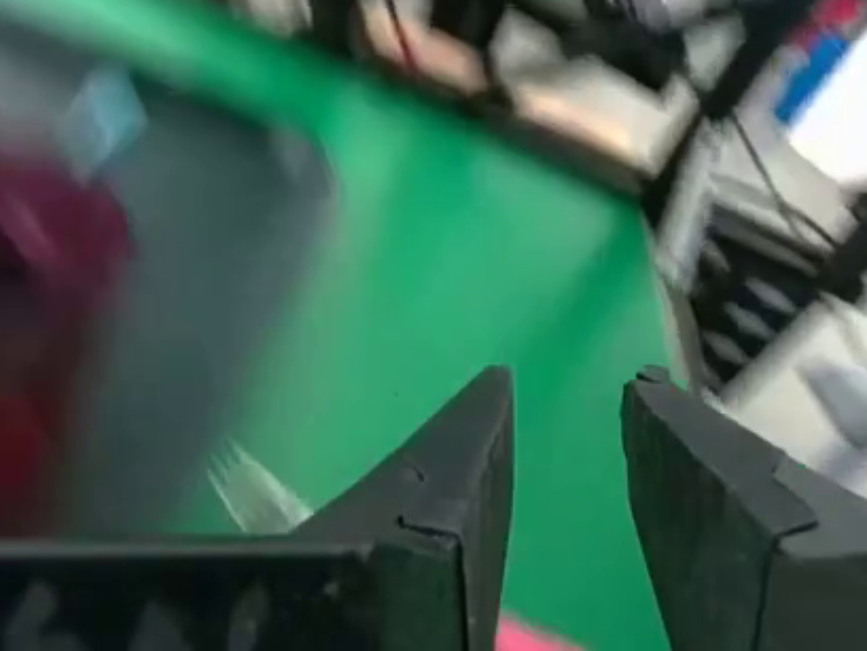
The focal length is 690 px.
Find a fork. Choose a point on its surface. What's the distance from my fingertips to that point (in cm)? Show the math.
Where the fingertips would meet: pixel (569, 395), depth: about 11.0 cm
Fork: pixel (261, 503), depth: about 28.8 cm
Ahead = object depth - fingertip depth = 28.8 - 11.0 = 17.8 cm
Right of the fingertips: about -11.3 cm
Down from the fingertips: about 7.7 cm
Total distance = sqrt(ahead^2 + right^2 + down^2) = sqrt(17.8^2 + (-11.3)^2 + 7.7^2) = 22.4 cm
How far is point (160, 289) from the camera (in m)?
0.344
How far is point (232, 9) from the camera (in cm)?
60.7
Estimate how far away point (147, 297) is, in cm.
33.7
